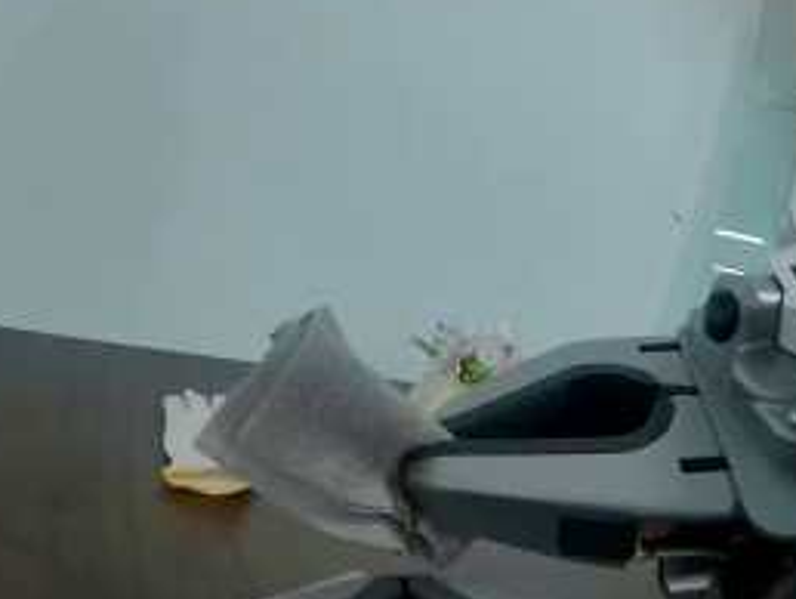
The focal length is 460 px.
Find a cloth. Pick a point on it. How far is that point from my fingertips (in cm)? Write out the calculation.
Where the fingertips would meet: pixel (438, 571), depth ≈ 11.0 cm
Cloth: pixel (313, 436), depth ≈ 13.8 cm
Ahead = object depth - fingertip depth = 13.8 - 11.0 = 2.8 cm
Right of the fingertips ≈ -3.6 cm
Down from the fingertips ≈ -2.9 cm
Straight-line distance = √(ahead² + right² + down²) = √(2.8² + (-3.6)² + (-2.9)²) = 5.4 cm
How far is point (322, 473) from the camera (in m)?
0.141
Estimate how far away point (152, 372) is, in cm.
57.9
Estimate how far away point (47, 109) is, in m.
0.483
